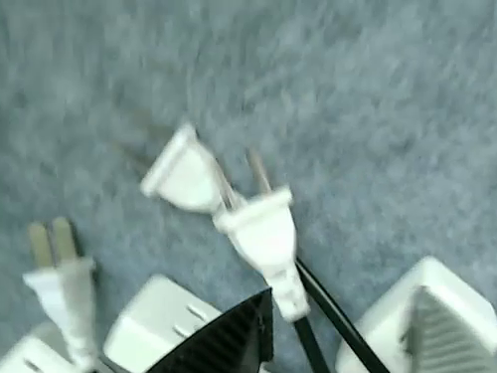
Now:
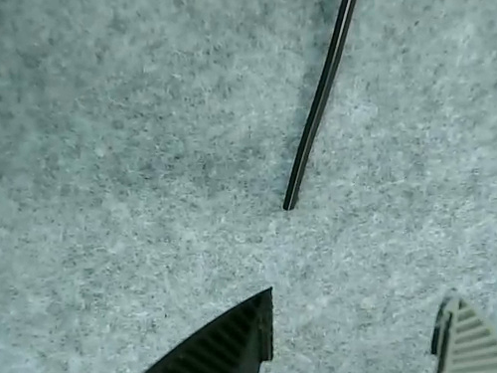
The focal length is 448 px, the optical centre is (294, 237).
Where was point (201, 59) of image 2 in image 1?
out of view
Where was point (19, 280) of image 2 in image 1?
out of view
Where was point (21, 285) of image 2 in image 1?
out of view
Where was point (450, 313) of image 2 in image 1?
on the gripper
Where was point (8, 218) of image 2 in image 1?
out of view
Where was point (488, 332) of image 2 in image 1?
on the gripper
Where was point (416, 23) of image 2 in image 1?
out of view
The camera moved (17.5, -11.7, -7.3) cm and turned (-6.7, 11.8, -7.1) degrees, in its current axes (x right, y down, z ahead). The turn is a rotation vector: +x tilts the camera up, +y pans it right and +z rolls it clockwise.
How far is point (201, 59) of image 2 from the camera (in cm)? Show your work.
Match in image 1: out of view, so can't triangulate
Estimated depth ≈ 13.6 cm
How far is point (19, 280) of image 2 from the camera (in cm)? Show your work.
Match in image 1: out of view, so can't triangulate
Estimated depth ≈ 17.3 cm
